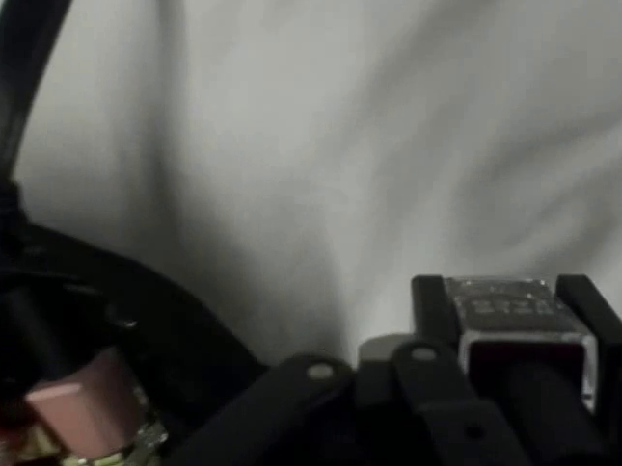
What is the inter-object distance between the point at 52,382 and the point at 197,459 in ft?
0.555

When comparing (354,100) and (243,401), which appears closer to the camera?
(243,401)

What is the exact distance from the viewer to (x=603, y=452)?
0.109 metres

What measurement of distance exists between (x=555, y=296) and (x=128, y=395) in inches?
6.53

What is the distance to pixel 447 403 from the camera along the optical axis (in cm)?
10.3

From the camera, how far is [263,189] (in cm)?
28.2

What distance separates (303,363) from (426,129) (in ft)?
0.533

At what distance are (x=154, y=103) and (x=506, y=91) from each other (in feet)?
0.441

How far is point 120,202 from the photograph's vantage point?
293 mm

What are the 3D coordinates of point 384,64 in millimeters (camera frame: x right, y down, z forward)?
(27, -63, 261)

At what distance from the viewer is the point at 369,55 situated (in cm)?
26.1

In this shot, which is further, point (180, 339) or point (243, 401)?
point (180, 339)

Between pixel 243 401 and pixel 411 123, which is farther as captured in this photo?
pixel 411 123

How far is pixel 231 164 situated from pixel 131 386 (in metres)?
0.091

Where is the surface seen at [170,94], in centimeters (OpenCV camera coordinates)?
(-5.4, -5.3, 27.7)

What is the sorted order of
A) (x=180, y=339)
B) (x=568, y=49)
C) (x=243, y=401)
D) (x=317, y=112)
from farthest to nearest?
(x=317, y=112) > (x=568, y=49) > (x=180, y=339) > (x=243, y=401)

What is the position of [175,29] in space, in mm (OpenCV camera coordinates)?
(-50, -77, 270)

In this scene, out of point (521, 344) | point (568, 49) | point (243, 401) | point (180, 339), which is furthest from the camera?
point (568, 49)

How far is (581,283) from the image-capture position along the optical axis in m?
0.157

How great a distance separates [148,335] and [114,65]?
0.115 m

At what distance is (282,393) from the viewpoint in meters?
0.114

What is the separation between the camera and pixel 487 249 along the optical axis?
0.897 feet

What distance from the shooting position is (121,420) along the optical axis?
10.22 inches
